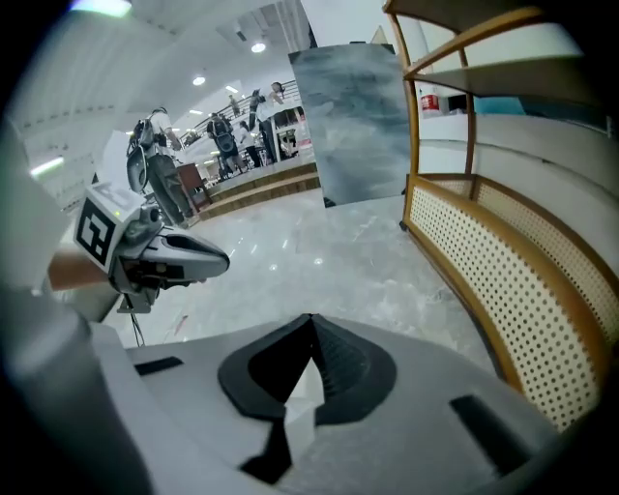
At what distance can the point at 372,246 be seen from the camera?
45.8cm

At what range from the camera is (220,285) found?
46.8 centimetres

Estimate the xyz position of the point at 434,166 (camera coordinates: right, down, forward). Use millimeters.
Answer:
(599, -360, 523)

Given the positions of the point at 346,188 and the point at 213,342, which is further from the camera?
the point at 346,188

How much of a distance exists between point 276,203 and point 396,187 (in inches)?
35.39

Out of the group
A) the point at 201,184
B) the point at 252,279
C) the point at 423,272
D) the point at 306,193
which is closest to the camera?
the point at 423,272

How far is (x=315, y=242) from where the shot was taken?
1.825ft

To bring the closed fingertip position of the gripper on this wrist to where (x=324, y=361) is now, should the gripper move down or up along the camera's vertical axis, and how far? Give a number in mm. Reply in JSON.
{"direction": "down", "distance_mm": 31}

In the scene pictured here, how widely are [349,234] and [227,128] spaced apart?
421.6 cm

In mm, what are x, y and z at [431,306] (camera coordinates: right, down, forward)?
(263, 142, 243)

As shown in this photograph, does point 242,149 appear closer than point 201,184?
No

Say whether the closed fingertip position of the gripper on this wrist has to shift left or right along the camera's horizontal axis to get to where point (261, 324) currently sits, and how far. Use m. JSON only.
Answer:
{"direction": "left", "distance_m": 0.112}

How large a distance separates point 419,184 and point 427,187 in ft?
0.123

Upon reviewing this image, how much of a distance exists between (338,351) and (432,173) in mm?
508

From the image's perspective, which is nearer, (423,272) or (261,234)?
(423,272)

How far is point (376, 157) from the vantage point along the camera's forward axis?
64.6 cm

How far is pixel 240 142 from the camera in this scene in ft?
12.019

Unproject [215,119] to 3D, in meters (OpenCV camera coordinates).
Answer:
(-2.352, -3.022, 2.549)

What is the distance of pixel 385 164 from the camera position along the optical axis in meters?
0.662

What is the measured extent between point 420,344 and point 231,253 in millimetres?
745

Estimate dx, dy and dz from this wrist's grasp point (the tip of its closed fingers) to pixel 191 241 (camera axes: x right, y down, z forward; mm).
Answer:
(-162, -53, 65)

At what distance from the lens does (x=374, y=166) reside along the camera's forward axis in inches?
26.55

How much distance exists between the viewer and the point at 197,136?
4.528m

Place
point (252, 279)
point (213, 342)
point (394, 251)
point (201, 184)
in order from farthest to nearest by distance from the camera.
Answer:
point (201, 184) > point (252, 279) > point (394, 251) > point (213, 342)

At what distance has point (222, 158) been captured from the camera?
129.17 inches

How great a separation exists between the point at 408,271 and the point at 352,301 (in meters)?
0.174

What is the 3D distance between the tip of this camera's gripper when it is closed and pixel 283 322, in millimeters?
252
